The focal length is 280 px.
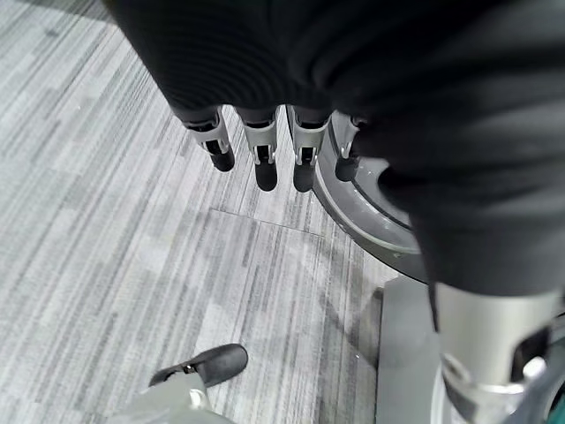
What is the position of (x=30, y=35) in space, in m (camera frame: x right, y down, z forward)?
(-0.652, -0.481, 0.679)

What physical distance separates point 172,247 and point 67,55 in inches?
22.57

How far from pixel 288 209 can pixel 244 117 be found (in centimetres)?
54.3

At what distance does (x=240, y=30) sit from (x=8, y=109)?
32.95 inches

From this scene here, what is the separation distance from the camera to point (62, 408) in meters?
0.438

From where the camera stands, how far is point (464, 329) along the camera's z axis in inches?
3.56

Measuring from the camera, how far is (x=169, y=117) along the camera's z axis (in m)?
0.678

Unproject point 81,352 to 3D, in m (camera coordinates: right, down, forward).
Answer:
(-0.355, 0.215, 0.471)

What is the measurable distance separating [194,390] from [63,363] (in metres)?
0.326

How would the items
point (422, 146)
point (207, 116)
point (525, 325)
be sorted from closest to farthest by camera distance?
1. point (422, 146)
2. point (525, 325)
3. point (207, 116)

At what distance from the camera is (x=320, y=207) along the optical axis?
66.4 cm

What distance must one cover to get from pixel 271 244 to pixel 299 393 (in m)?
0.293

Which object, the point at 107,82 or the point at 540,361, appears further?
the point at 107,82

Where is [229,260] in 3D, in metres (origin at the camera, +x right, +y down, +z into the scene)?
(-0.126, 0.069, 0.579)

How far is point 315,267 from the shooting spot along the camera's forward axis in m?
0.607

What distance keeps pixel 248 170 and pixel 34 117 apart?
1.557ft

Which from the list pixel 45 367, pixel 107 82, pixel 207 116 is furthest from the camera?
pixel 107 82

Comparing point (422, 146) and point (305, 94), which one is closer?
point (422, 146)

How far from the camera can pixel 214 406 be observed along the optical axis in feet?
1.579

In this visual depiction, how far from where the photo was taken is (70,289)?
0.498 m

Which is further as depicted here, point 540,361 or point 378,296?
point 378,296

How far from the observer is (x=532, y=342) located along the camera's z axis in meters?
0.088

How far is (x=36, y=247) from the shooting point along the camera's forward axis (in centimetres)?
50.8
